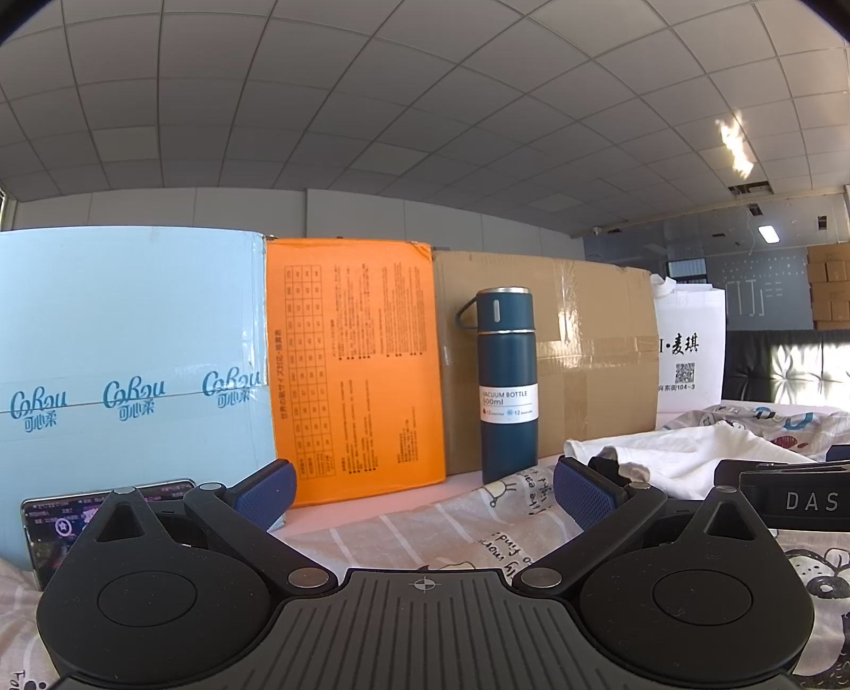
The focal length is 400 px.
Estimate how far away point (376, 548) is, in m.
0.289
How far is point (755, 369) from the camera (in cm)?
128.3
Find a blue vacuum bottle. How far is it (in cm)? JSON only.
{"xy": [508, 382], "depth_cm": 41.3}
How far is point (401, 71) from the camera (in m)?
2.014
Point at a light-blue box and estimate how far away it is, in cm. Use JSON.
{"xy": [128, 361], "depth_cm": 24.2}
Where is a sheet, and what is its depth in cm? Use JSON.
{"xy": [425, 526], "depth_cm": 31.6}
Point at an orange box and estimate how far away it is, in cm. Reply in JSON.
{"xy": [356, 367], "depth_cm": 41.8}
